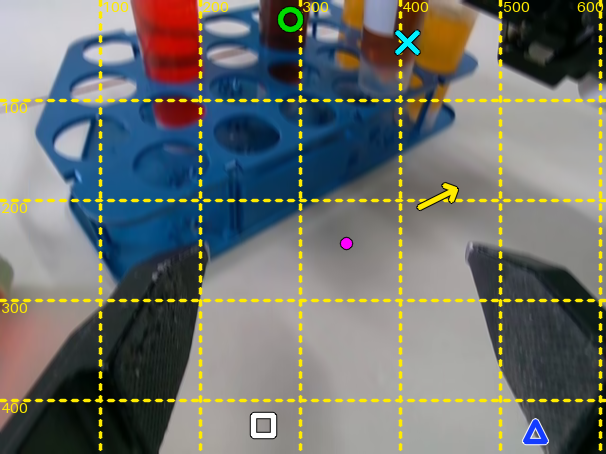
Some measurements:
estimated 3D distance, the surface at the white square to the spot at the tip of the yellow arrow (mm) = 170
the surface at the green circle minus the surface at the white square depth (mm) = 74
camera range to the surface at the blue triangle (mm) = 73
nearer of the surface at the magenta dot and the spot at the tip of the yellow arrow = surface at the magenta dot
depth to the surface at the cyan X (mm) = 168
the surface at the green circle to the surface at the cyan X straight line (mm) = 71
